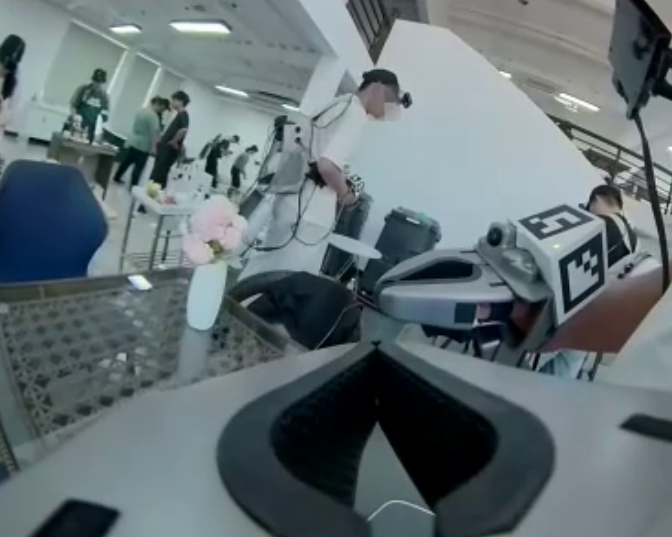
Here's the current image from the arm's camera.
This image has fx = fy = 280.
Prompt: How far back from the lens is pixel column 303, row 21?
A) 1.26 meters
B) 1.89 meters
Response: B

Prompt: Ranking pixel column 392, row 59 and pixel column 517, row 37 by distance from the camera, which comes out farther?
A) pixel column 517, row 37
B) pixel column 392, row 59
Response: A

Prompt: Give the depth of pixel column 286, row 279 relative to the camera.
A) 2.58 meters
B) 1.20 meters
Response: B

Prompt: Estimate how far from the lens pixel column 365, row 143 is.
A) 3.40 meters
B) 12.29 meters
C) 6.47 meters
D) 1.79 meters
Response: A

